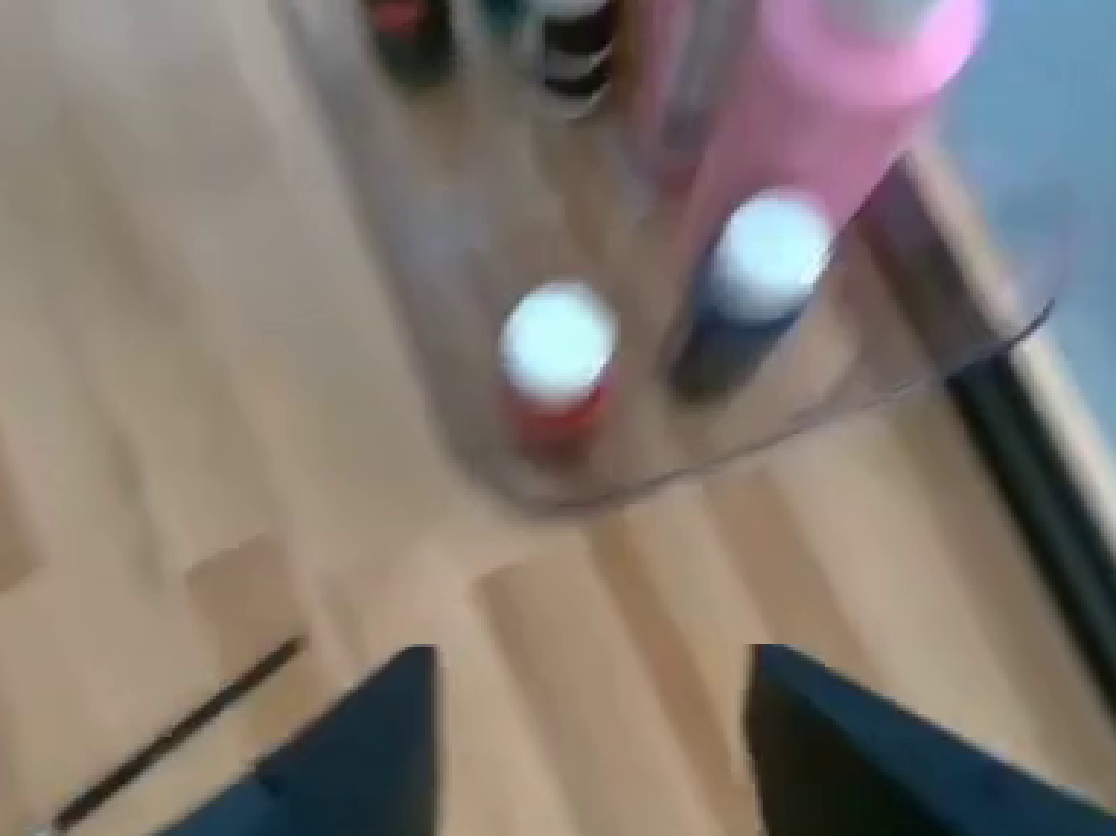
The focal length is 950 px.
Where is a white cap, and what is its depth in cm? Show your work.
Position in the image: (560, 327)
Endpoints: (559, 281), (559, 406)
Size in the image = 406 − 281 = 125 px
Real size ≈ 3.2 cm
Depth = focal length × real size ÷ size in the image = 950 × 3.2 ÷ 125 = 24.3 cm
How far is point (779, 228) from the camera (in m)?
0.24
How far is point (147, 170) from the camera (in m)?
0.35
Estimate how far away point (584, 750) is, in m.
0.32
